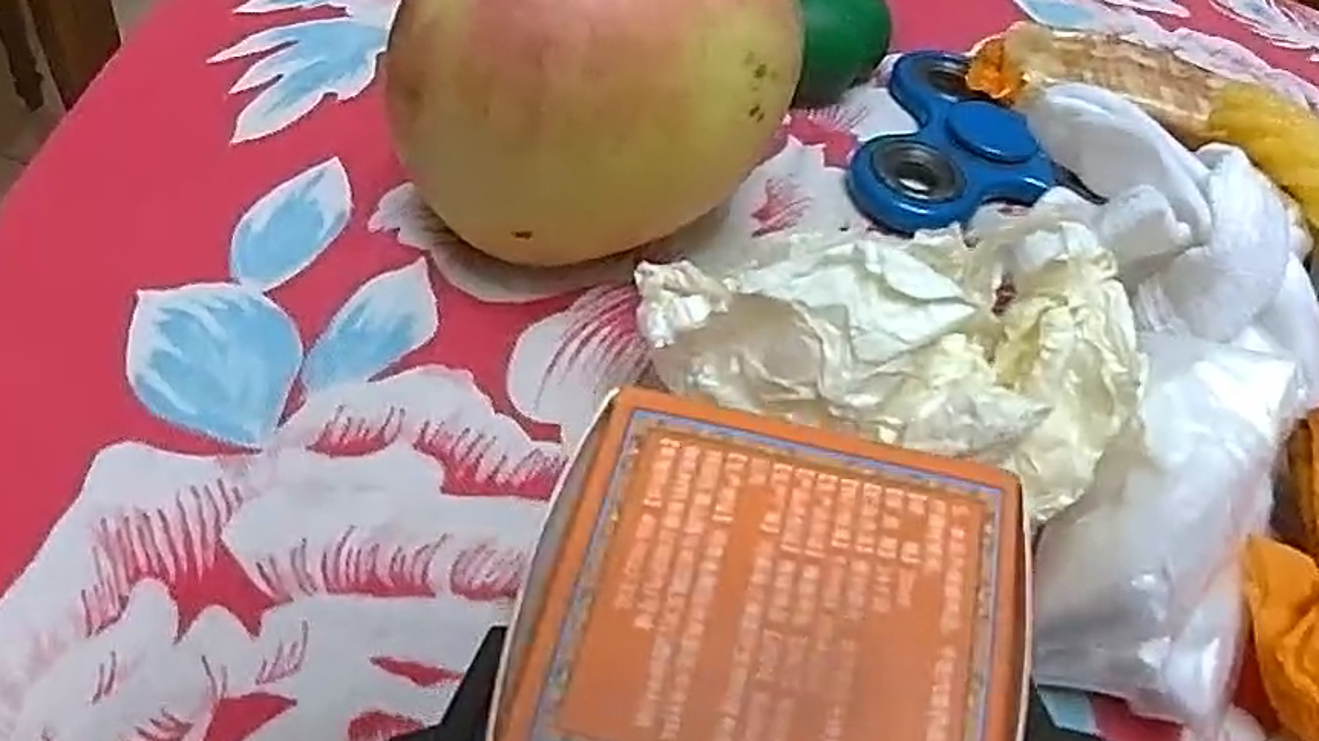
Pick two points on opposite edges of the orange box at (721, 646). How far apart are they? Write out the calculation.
Physical size ~ 4.9 cm
Edge pixels: (521, 602), (1022, 713)
Apparent size = sqrt((1022 - 521)**2 + (713 - 602)**2) = 513 px
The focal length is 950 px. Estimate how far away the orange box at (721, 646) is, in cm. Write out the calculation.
Depth = focal length * physical size / apparent size = 950 * 4.9 / 513 = 9.1 cm
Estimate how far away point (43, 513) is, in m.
0.125
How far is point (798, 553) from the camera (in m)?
0.092
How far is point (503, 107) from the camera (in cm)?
13.1
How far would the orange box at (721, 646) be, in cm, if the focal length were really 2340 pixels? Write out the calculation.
Depth = focal length * physical size / apparent size = 2340 * 4.9 / 513 = 22.4 cm
